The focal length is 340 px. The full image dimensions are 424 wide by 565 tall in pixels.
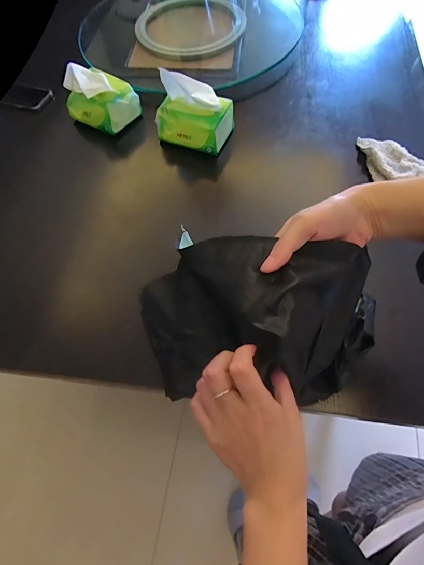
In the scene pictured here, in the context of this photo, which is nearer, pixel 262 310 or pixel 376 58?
pixel 262 310

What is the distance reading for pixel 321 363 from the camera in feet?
1.286

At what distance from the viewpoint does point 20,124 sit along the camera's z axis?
2.761ft

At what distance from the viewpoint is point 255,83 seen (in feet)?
2.785

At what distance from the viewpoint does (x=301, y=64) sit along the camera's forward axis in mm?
868

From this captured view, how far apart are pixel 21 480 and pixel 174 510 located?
596 mm

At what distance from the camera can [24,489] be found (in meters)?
1.261

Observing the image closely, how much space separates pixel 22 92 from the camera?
2.794 ft

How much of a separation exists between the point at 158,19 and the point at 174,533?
1.632 metres

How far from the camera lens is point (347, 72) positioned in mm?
845

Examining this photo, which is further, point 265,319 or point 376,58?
point 376,58

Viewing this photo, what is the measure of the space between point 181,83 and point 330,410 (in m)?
0.608

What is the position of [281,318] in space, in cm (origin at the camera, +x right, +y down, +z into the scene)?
(5.8, 2.9, 28.1)

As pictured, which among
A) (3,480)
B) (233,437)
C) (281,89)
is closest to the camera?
(233,437)

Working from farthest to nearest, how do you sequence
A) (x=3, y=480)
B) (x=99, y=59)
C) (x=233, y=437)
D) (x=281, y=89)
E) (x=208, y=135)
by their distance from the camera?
(x=99, y=59), (x=3, y=480), (x=281, y=89), (x=208, y=135), (x=233, y=437)

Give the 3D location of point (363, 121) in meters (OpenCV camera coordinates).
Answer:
(0.333, -0.355, 0.747)

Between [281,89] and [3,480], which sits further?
[3,480]

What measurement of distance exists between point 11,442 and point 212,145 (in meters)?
1.331

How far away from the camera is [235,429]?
0.274m

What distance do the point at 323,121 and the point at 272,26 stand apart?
16.79 inches

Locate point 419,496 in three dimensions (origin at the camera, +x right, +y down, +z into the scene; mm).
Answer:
(213, 220, 349)

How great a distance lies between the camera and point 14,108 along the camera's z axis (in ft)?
2.729

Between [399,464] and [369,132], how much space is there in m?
0.642
